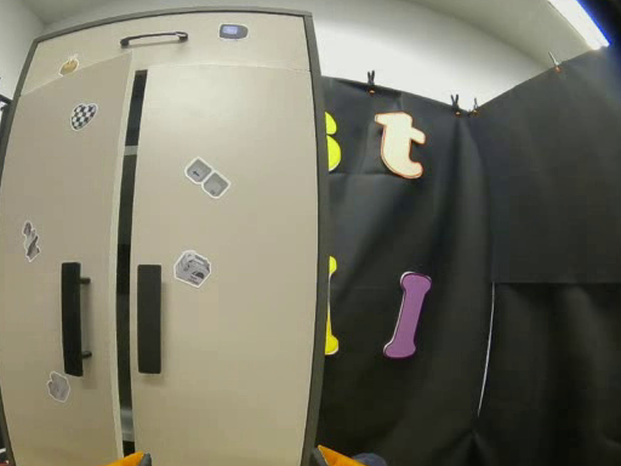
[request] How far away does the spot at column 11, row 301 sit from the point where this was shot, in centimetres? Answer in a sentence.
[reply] The camera is separated from the spot at column 11, row 301 by 39.7 cm.
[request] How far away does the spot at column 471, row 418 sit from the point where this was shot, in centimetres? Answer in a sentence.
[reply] The camera is separated from the spot at column 471, row 418 by 106.7 cm.
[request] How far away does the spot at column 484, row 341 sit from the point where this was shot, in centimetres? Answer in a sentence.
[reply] The camera is separated from the spot at column 484, row 341 by 111.9 cm.
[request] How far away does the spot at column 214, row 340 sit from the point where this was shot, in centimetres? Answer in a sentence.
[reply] The camera is separated from the spot at column 214, row 340 by 41.3 cm.
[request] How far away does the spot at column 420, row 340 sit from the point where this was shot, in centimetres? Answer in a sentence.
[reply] The camera is separated from the spot at column 420, row 340 by 108.2 cm.
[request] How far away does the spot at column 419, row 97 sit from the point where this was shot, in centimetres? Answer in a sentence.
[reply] The camera is separated from the spot at column 419, row 97 by 124.0 cm.
